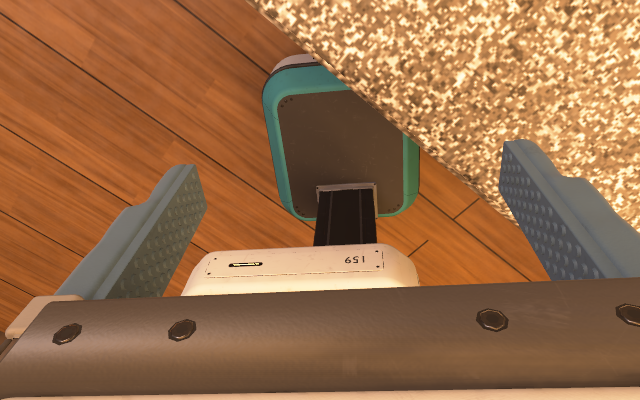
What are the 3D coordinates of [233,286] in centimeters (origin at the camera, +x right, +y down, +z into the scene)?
(-11.7, 11.7, 59.1)

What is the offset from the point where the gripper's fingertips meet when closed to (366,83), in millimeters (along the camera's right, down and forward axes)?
(30, -90, 207)

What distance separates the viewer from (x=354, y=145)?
1247 millimetres

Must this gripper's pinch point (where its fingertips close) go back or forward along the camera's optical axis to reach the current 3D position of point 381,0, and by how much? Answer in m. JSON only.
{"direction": "forward", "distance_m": 0.173}

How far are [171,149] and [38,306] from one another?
1588 millimetres

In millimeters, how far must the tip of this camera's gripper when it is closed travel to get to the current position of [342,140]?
1092

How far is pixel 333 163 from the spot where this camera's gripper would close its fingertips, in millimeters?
1123

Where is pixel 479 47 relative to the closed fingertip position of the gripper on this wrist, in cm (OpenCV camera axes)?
(11.8, -11.3, 18.6)

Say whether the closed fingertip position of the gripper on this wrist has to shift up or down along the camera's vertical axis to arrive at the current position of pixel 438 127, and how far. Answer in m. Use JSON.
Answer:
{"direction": "up", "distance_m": 0.055}

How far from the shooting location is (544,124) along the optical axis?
1.244 feet

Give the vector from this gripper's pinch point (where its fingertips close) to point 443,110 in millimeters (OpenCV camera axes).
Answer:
(97, -69, 215)

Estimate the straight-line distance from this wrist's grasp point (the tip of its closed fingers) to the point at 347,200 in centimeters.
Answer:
109.0

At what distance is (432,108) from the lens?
0.38 meters

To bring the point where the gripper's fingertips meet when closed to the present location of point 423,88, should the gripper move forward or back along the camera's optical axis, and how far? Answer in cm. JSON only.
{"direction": "forward", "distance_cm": 20.6}

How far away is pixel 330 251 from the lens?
62.7 cm

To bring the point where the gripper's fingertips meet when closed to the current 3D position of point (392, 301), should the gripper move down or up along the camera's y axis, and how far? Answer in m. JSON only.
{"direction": "down", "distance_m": 0.026}

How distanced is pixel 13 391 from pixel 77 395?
0.01 metres

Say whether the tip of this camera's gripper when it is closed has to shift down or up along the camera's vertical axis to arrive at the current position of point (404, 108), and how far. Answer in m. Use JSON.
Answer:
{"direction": "up", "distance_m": 0.071}

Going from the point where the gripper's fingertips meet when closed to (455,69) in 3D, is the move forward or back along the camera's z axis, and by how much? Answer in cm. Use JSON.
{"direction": "forward", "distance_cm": 19.6}

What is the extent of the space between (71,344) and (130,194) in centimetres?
178.1
